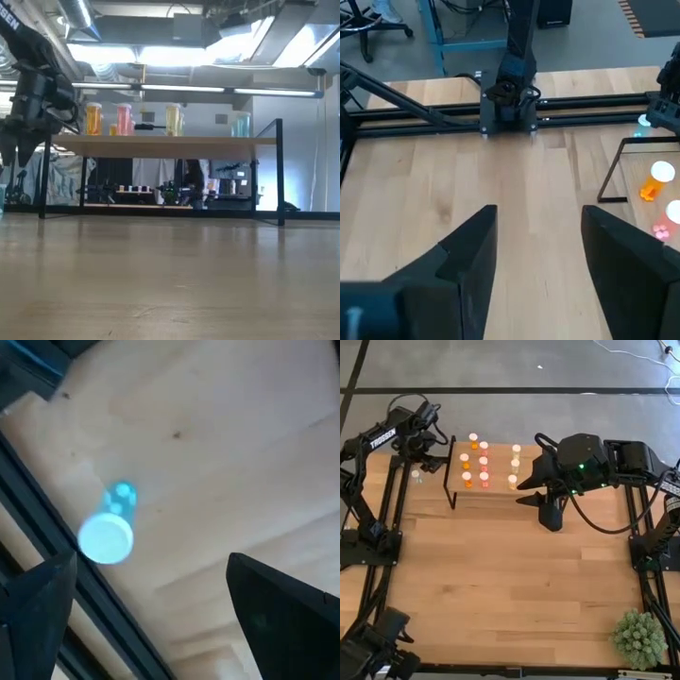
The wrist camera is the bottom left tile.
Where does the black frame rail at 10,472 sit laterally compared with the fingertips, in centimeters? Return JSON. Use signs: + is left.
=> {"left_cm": 8}
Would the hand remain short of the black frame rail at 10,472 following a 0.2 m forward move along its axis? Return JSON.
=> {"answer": false}
